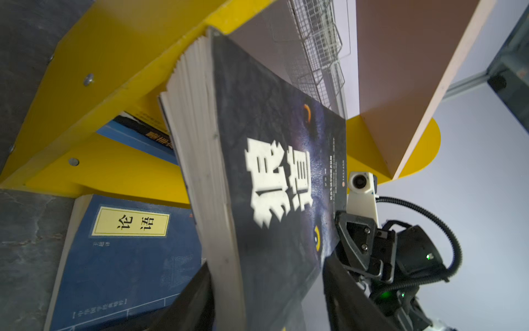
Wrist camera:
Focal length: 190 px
How far should the hand move laterally to line up with the pale-yellow label?
left: 0.185 m
How far should the hand move laterally to line up with the black book at <259, 140>?
left: 0.004 m
How far should the hand move laterally to line up with the navy book at <131, 256>?
left: 0.173 m
The black book at <259, 140> relative to the end effector axis, up/down, as seen from the wrist camera?
up: 0.055 m
Still short of the navy book at <131, 256> after the jaws advance 0.06 m straight ahead? True or false?
true
